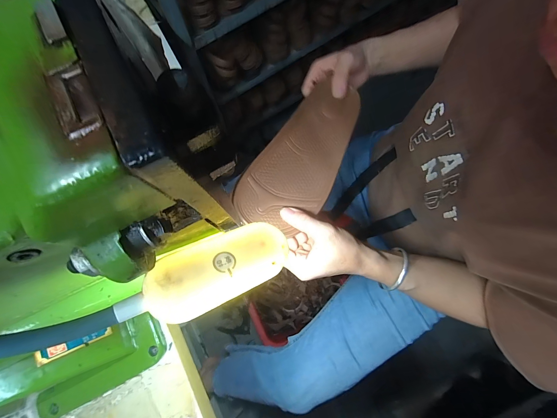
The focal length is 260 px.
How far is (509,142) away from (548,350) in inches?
7.60

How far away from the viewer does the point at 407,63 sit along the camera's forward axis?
405 mm

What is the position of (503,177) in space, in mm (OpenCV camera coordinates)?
(184, -26, 208)

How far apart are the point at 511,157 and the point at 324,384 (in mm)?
448

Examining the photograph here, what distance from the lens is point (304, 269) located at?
0.911 ft

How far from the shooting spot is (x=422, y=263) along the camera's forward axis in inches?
12.92

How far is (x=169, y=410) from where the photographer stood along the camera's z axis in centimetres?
35.6

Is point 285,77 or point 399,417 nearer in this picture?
point 399,417

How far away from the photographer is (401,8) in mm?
1160

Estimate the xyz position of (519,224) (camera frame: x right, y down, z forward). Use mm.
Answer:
(186, 12, 197)

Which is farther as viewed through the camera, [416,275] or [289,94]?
[289,94]

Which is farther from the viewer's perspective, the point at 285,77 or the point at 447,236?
the point at 285,77

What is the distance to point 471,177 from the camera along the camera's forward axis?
239 millimetres

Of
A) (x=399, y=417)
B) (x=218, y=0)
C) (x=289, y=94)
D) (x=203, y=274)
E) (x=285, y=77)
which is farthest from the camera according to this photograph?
(x=289, y=94)

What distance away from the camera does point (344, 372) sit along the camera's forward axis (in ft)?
1.50

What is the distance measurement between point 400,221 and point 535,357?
0.22 metres

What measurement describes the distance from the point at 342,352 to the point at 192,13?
0.83 m

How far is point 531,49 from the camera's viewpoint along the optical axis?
0.18m

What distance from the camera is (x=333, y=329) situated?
1.583 ft

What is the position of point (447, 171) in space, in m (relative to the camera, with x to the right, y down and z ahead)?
(0.184, -0.041, 0.279)

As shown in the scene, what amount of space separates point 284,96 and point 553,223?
3.715ft

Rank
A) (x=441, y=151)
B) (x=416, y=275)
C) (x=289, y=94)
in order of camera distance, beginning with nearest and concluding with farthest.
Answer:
(x=441, y=151), (x=416, y=275), (x=289, y=94)

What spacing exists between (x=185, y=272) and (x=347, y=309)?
0.44m
